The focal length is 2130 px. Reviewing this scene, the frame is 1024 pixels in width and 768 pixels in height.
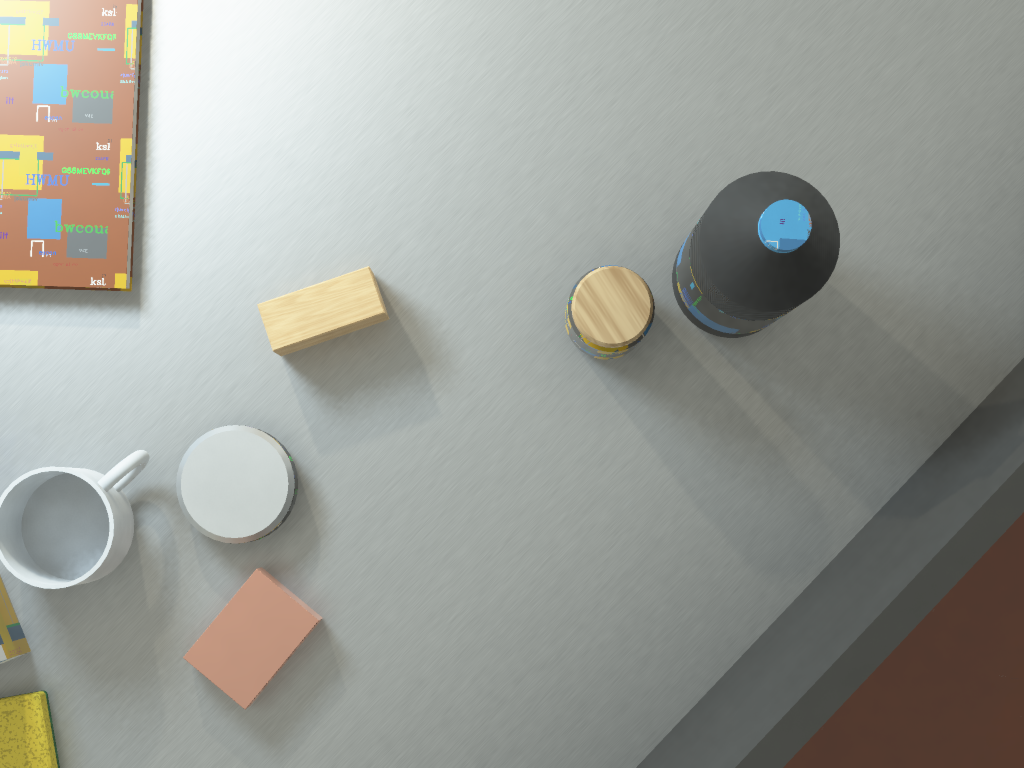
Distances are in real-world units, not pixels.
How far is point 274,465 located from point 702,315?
32.3 cm

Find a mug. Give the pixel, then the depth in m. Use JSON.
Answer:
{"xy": [68, 523], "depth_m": 1.557}

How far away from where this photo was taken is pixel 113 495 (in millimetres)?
1513

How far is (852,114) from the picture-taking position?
1577 millimetres

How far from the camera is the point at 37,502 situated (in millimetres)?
1558

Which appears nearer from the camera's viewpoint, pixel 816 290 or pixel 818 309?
pixel 816 290

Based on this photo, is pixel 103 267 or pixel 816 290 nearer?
pixel 816 290

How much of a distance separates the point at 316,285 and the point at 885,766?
1076mm

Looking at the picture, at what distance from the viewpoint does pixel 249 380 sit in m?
1.57

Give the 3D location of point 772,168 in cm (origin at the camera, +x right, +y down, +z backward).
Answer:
(19.2, -15.9, -157.5)

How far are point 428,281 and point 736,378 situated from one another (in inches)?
9.34

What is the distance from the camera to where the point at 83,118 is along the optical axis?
61.12 inches

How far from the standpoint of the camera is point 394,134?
1.58 meters

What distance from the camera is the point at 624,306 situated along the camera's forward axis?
1.46 meters

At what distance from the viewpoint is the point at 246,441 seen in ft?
5.02

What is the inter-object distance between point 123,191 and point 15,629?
326mm

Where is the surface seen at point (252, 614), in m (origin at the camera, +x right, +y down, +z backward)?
(-0.186, 0.165, -1.526)

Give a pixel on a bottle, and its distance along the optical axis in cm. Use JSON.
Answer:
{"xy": [756, 254], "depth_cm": 129.2}
